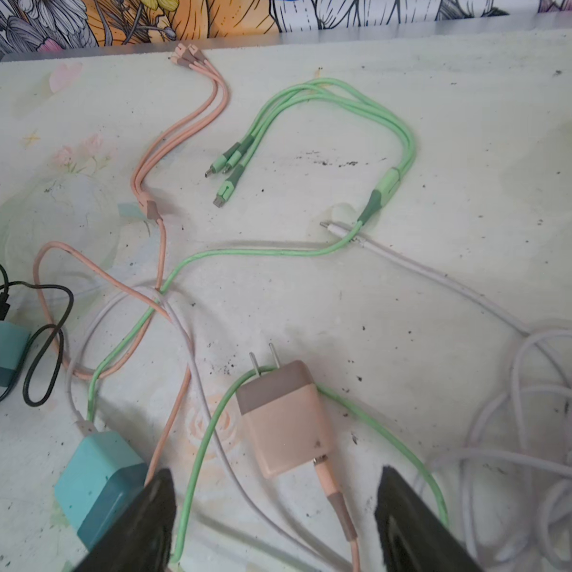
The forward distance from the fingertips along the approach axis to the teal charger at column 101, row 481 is 2.2 inches.
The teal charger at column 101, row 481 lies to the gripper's left.
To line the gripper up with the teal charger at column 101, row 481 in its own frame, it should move 3.7 inches to the left and 3.0 inches down.
